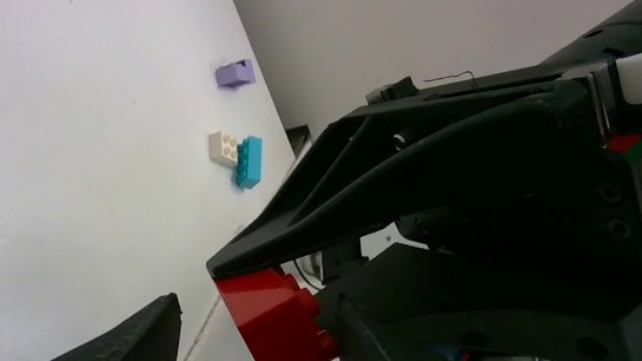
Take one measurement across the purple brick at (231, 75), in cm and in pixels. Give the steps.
True size ≈ 5.4 cm
Endpoints: (216, 80), (253, 69)
Size in pixels = sqrt((253 - 216)^2 + (80 - 69)^2) = 39 px
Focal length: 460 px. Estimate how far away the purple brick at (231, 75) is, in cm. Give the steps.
Distance from the camera = focal length * true size / size in pixels = 460 * 5.4 / 39 = 63.7 cm
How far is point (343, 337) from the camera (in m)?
0.133
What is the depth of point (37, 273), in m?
0.345
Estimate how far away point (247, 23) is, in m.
0.764
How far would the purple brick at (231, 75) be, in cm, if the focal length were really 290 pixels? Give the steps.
Distance from the camera = focal length * true size / size in pixels = 290 * 5.4 / 39 = 40.2 cm
